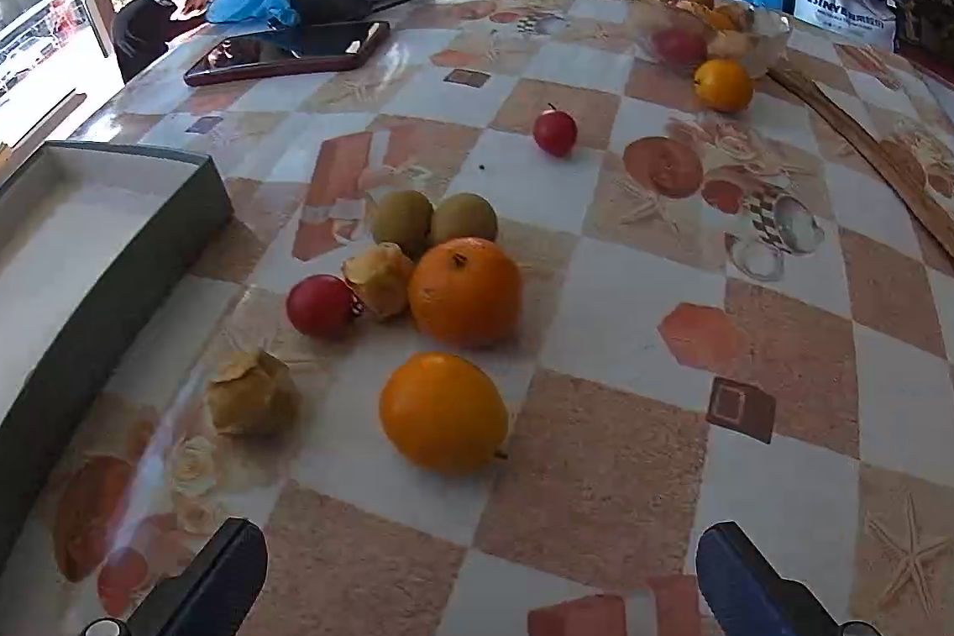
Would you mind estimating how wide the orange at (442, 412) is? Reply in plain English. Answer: Approximately 3.7 centimetres.
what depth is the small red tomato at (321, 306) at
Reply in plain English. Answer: It's 17.2 centimetres away.
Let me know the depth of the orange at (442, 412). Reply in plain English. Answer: It's roughly 14.0 centimetres from the lens.
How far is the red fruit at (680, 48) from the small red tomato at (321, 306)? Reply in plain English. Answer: That's roughly 27.5 centimetres.
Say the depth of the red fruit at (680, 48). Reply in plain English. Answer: Close to 26.4 centimetres.
